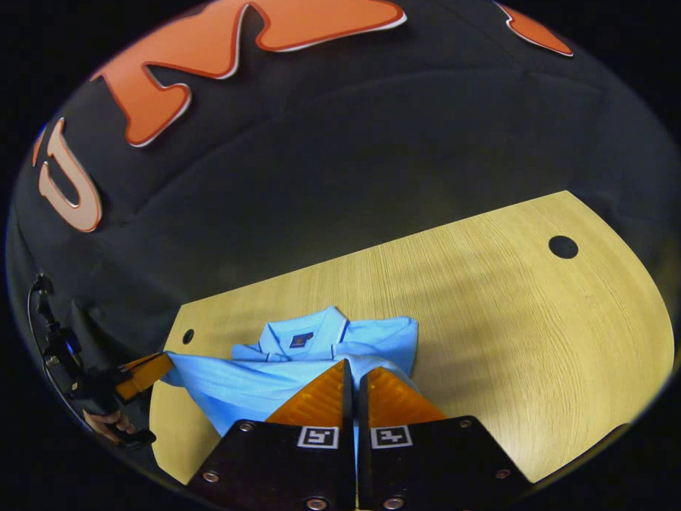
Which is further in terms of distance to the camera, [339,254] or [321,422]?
[339,254]

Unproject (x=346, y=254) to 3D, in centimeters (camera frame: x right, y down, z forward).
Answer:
(1.1, -0.2, 43.7)

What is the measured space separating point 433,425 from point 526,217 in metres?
0.403

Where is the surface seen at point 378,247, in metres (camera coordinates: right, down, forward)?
(0.068, -0.016, 0.414)

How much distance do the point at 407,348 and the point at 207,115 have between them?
38.6cm

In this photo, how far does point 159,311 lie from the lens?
51.6cm

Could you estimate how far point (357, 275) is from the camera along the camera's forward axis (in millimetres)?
391

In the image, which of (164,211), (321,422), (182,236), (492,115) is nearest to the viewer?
(321,422)

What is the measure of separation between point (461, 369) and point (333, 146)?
1.052 ft

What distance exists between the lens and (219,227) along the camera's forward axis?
0.345 meters

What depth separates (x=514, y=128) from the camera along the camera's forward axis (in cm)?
20.1

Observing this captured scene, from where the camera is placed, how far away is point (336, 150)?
250 mm

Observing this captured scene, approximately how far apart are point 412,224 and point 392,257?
7.1 centimetres

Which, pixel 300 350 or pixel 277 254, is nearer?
pixel 300 350

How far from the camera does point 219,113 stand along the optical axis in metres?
0.186

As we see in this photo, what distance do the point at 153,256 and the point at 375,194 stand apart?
469mm

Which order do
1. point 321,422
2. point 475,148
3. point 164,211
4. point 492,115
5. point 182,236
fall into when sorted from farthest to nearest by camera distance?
point 182,236 → point 164,211 → point 475,148 → point 492,115 → point 321,422

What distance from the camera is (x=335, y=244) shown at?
0.407 meters

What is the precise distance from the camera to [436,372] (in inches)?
8.62

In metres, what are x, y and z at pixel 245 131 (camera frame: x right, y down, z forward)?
(-0.107, -0.158, 0.214)

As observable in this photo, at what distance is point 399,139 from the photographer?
0.781 feet

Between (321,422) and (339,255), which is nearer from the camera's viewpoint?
(321,422)

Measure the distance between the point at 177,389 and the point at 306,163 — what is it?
569mm
